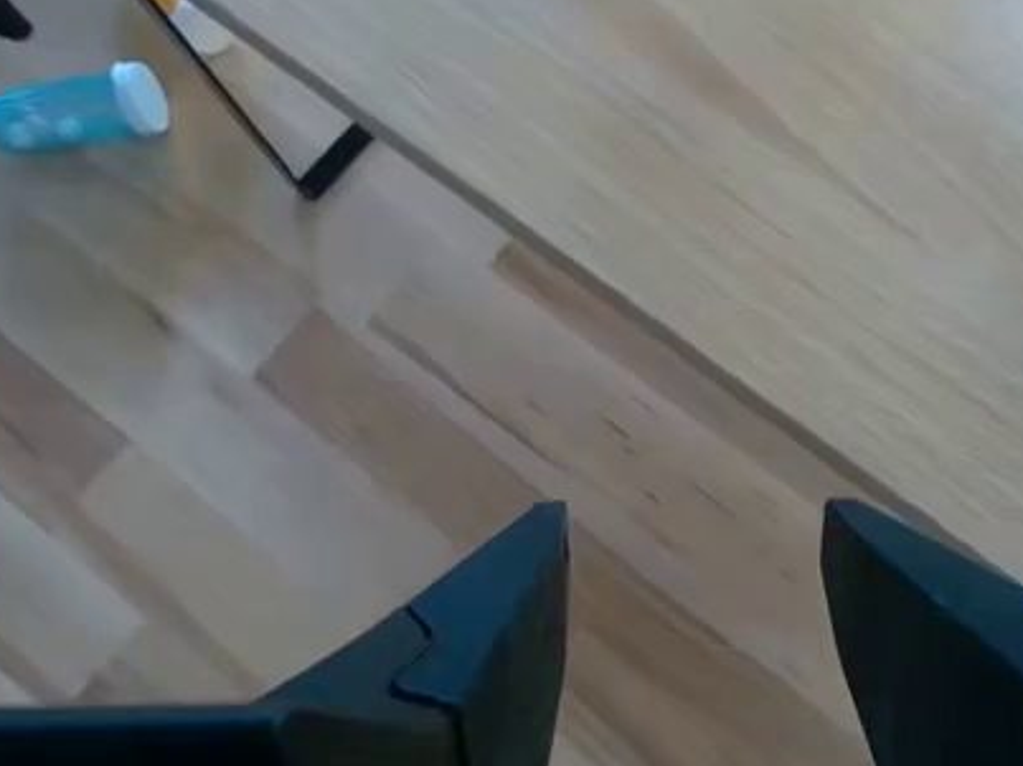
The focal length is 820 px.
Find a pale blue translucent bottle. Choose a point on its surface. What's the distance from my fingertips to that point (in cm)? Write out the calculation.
Where the fingertips would meet: pixel (709, 532), depth: about 10.9 cm
Pale blue translucent bottle: pixel (102, 107), depth: about 32.3 cm
Forward = object depth - fingertip depth = 32.3 - 10.9 = 21.4 cm
Right of the fingertips: about -22.0 cm
Down from the fingertips: about -13.2 cm
Total distance = sqrt(forward^2 + right^2 + down^2) = sqrt(21.4^2 + (-22.0)^2 + (-13.2)^2) = 33.4 cm
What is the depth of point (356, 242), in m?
0.332
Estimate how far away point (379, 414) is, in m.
0.316
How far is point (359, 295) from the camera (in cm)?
32.7
